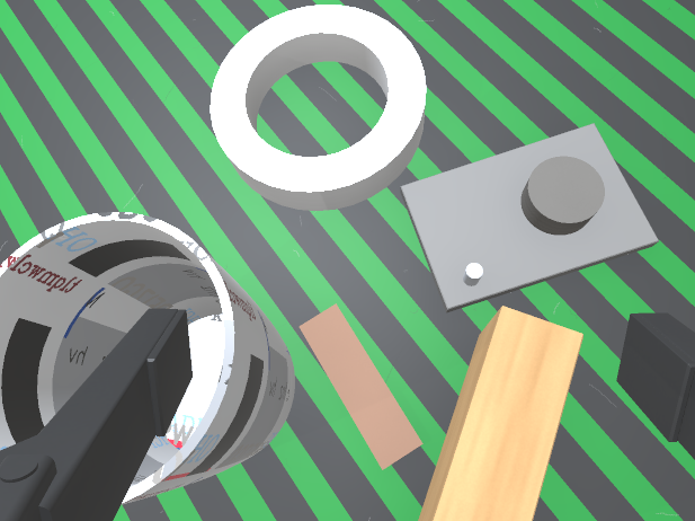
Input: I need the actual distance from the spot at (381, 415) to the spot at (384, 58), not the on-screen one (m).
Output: 0.181
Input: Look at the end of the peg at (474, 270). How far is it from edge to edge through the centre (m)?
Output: 0.008
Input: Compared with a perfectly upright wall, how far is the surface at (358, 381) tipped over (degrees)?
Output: 90
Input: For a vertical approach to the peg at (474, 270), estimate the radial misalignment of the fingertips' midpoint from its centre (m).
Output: 0.061
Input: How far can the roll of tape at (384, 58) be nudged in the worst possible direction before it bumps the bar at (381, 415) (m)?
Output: 0.052
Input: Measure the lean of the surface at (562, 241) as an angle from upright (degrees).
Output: 90
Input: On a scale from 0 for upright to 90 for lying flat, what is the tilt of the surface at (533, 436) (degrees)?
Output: 90
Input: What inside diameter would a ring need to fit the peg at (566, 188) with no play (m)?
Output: 0.034
